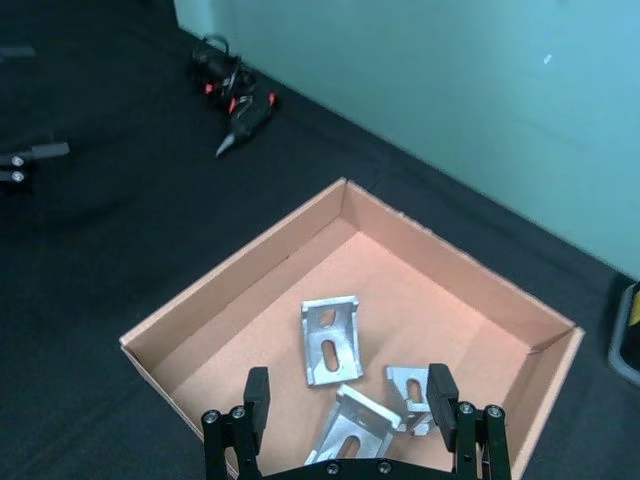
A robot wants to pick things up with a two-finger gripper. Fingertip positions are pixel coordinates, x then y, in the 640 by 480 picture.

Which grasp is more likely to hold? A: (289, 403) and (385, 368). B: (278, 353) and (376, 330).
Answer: B

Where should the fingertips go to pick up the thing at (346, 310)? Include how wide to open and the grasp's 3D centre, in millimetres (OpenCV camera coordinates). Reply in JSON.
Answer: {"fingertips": [[285, 350], [371, 337]], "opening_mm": 57, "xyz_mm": [6, 66, 253]}

